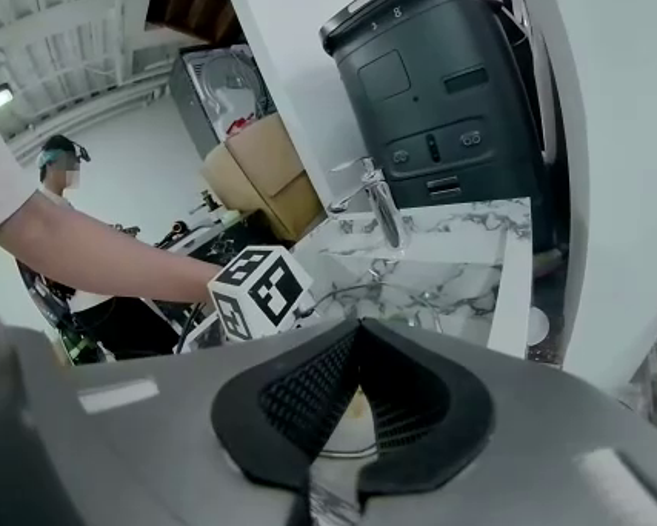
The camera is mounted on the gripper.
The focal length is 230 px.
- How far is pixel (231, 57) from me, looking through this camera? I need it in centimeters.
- 127 cm
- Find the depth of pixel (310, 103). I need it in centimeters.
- 76 cm
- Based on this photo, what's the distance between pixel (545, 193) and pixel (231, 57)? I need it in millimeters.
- 2081 mm
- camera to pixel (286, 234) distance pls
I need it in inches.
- 38 in
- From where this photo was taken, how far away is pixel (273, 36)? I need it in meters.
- 0.61 m
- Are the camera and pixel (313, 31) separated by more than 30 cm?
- yes
